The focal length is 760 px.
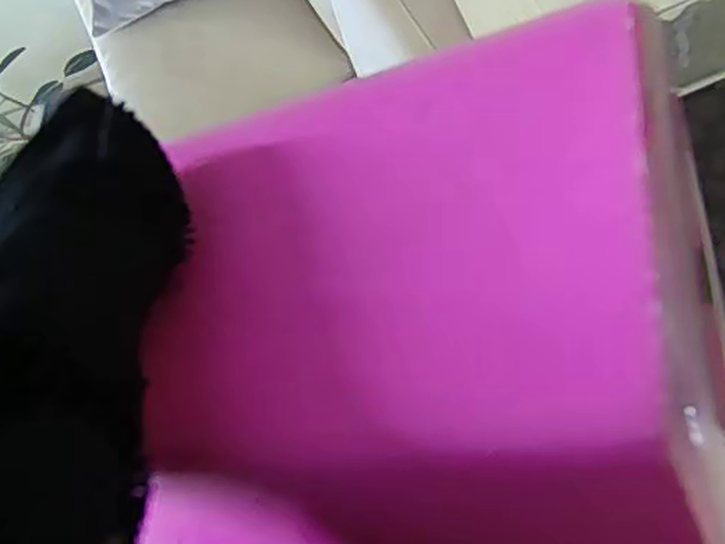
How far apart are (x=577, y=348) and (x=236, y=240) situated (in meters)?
0.045

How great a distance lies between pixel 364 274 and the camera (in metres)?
0.089

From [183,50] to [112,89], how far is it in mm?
73

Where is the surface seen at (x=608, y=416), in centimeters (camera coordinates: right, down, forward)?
(2.3, 1.4, 7.2)

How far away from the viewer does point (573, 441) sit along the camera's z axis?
72 millimetres

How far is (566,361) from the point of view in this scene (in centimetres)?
7.5

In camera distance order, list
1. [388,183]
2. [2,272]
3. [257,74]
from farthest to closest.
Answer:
[257,74], [388,183], [2,272]

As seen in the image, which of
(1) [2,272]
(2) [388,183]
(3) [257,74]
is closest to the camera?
(1) [2,272]

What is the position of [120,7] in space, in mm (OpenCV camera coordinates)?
(-232, -252, 744)

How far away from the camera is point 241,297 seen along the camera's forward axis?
0.308 ft

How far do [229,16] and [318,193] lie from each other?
67.4 cm

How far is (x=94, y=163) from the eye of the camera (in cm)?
8.5

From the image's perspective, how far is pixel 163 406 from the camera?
0.299ft

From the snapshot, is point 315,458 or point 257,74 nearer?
point 315,458

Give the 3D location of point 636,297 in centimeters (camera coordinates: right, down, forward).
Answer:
(2.7, 0.3, 7.5)

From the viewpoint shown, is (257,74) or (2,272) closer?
(2,272)

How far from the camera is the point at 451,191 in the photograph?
0.089 m

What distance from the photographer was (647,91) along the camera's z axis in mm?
87

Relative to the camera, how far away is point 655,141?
84mm

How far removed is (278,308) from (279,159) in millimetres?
22

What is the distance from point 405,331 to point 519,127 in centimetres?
2.7

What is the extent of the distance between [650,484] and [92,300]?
57 millimetres

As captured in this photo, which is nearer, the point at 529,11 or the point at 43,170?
the point at 43,170
